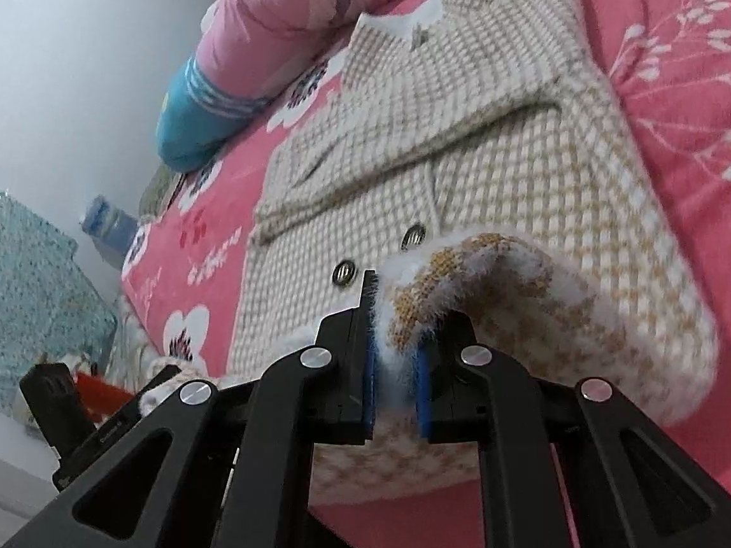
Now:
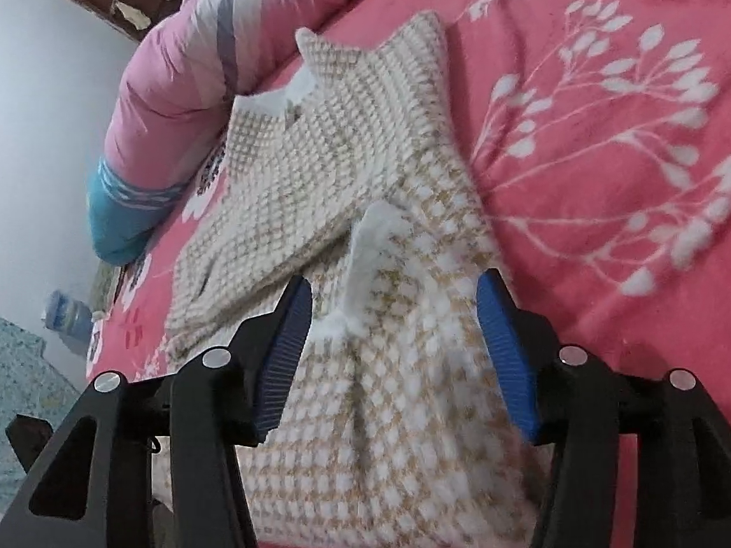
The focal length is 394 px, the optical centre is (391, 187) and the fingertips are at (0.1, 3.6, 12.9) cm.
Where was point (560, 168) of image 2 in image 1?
[677, 90]
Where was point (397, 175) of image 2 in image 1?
[552, 75]
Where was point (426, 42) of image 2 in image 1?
out of view
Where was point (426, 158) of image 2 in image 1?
[576, 66]
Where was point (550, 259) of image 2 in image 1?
[669, 152]
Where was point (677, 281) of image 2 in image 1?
out of view
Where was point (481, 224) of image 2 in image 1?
[620, 117]
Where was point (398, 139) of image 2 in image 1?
[549, 53]
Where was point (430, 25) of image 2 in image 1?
out of view
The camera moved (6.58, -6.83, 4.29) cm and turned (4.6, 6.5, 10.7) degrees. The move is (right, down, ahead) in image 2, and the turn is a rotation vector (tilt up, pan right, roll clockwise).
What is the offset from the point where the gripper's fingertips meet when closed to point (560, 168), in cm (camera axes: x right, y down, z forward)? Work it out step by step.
In image 1: (677, 90)
Lens distortion: too large to triangulate
Estimated depth ≈ 18.6 cm
Right of the camera ≈ 8.5 cm
Down from the camera ≈ -1.0 cm
Offset = (right, down, depth) − fingertips = (8.5, -1.0, 18.6) − (0.1, 3.6, 12.9) = (8.4, -4.6, 5.7) cm
Would the fingertips close on that exact spot? no
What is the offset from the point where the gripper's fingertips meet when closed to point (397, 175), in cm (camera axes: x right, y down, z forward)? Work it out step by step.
In image 1: (552, 75)
Lens distortion: too large to triangulate
Estimated depth ≈ 22.9 cm
Right of the camera = (x − centre x) × depth / focal length = (397 − 391) × 22.9 / 394 = 0.3 cm
Down from the camera = (y − centre y) × depth / focal length = (175 − 187) × 22.9 / 394 = -0.7 cm
Offset = (right, down, depth) − fingertips = (0.3, -0.7, 22.9) − (0.1, 3.6, 12.9) = (0.2, -4.3, 10.0) cm
Would the fingertips close on that exact spot? no
